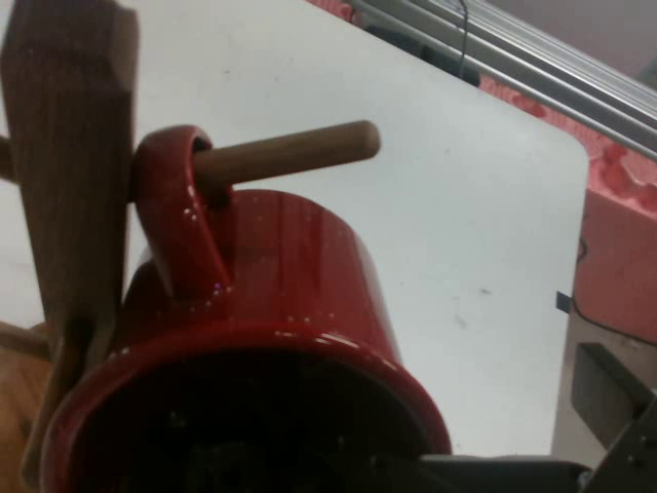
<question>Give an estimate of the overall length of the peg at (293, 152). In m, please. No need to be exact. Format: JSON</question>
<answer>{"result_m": 0.04}</answer>
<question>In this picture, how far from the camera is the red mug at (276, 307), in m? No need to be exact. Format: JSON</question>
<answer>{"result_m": 0.14}</answer>
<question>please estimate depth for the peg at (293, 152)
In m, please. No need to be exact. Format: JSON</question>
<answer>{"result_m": 0.14}</answer>
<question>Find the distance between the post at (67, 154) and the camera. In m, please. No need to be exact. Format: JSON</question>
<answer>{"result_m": 0.13}</answer>
